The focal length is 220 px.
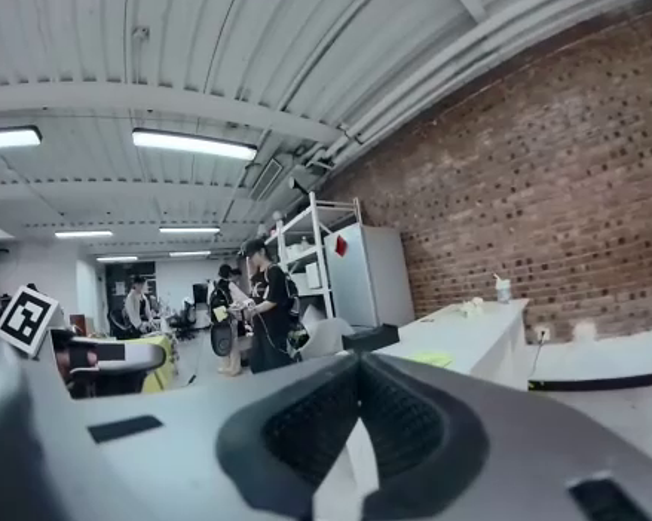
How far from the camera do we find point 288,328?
1.992 meters

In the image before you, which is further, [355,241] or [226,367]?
[226,367]

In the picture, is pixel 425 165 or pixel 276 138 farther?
pixel 276 138

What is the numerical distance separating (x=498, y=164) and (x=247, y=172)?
10.668 ft

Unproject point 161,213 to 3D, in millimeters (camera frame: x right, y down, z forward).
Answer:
(-3343, -876, 4062)

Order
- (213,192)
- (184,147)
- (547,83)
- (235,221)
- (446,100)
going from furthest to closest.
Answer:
1. (235,221)
2. (213,192)
3. (184,147)
4. (446,100)
5. (547,83)

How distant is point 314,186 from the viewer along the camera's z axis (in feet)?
10.225

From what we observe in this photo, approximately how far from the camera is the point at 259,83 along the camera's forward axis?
167.7 cm

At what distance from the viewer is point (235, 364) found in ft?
9.589

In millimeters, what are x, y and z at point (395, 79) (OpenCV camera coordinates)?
(624, -1757, 1702)

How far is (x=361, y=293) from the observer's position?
5.827ft

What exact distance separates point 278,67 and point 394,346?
7.302 ft

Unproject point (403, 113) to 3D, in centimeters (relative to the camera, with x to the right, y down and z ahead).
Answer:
(67.3, -134.3, 171.0)

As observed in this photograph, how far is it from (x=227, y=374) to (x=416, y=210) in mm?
3166

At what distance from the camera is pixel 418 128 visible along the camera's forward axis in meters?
1.794

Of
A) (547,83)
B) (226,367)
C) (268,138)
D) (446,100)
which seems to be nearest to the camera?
(547,83)

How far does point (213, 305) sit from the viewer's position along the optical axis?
2763 millimetres

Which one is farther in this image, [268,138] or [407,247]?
[268,138]

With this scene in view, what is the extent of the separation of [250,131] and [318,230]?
56.83 inches

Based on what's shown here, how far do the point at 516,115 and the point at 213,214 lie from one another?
5189 millimetres

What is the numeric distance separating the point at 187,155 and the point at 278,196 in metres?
1.479

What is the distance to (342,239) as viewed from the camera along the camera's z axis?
1908 mm

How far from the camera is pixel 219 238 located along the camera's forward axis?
518.5 centimetres
